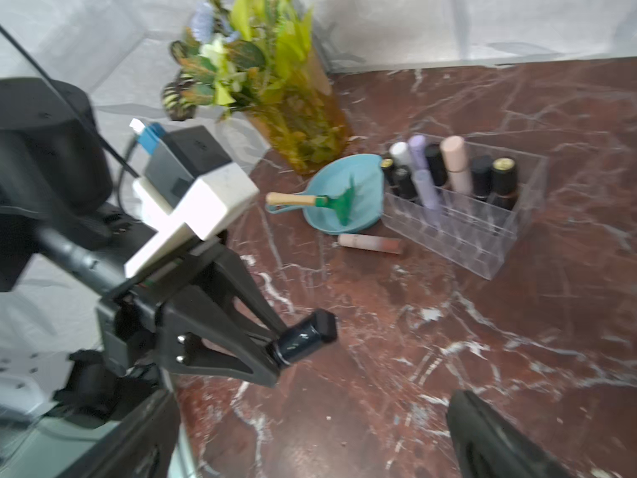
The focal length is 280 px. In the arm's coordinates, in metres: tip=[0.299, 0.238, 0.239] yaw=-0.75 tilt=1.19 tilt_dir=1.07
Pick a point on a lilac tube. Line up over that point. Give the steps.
Lilac tube: at (423, 180)
Spot straight below the gripper: (453, 448)
Error right in the picture ≈ 0.046 m (measured parallel to the ground, though from here the point appears left of the landing spot)
Error up in the picture ≈ 0.211 m
Picture right, in the arm's axes = (cos(yaw), sin(yaw)) = (cos(-0.75), sin(-0.75)) = (0.732, -0.682)
Picture up, in the arm's axes = (-sin(yaw), cos(yaw)) = (0.682, 0.732)
Move = error right · picture right + error up · picture up = 0.046 · (0.732, -0.682) + 0.211 · (0.682, 0.732) = (0.178, 0.123) m
Target = tip + move = (0.299, 0.238) + (0.178, 0.123) = (0.477, 0.361) m
Length of the move = √(0.178² + 0.123²) = 0.216 m
Lined up to begin with (within 0.02 m)? 0.216 ≥ 0.02, so no
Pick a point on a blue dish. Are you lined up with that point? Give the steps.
Blue dish: at (359, 166)
Spot straight below the gripper: (453, 448)
Error right in the picture ≈ -0.047 m
Error up in the picture ≈ 0.377 m
Picture right, in the arm's axes = (cos(yaw), sin(yaw)) = (cos(-0.75), sin(-0.75)) = (0.732, -0.682)
Picture up, in the arm's axes = (-sin(yaw), cos(yaw)) = (0.682, 0.732)
Move = error right · picture right + error up · picture up = -0.047 · (0.732, -0.682) + 0.377 · (0.682, 0.732) = (0.223, 0.308) m
Target = tip + move = (0.299, 0.238) + (0.223, 0.308) = (0.522, 0.546) m
Length of the move = √(0.223² + 0.308²) = 0.380 m
Lined up (within 0.02 m)? 0.380 ≥ 0.02, so no
